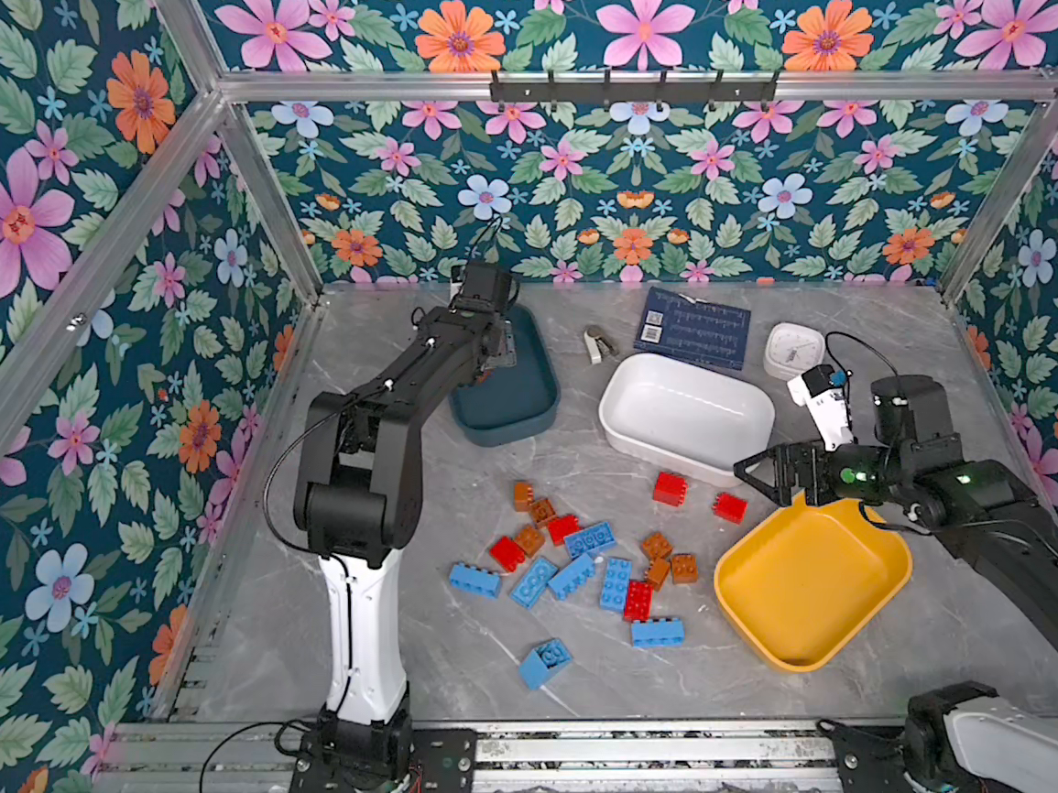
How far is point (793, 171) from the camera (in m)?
1.086
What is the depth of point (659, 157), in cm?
106.6
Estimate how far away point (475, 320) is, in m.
0.757
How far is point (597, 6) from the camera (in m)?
0.874
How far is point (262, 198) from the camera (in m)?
1.071
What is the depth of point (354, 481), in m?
0.573
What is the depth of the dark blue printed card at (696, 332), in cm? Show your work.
True span ~ 19.0 cm
Endpoints: (641, 320), (751, 344)
Span in pixels = sqrt((751 - 641)**2 + (344 - 320)**2) = 113 px
Focal length ~ 670 px
Distance = focal length * true span / span in pixels = 670 * 19.0 / 113 = 112.7 cm
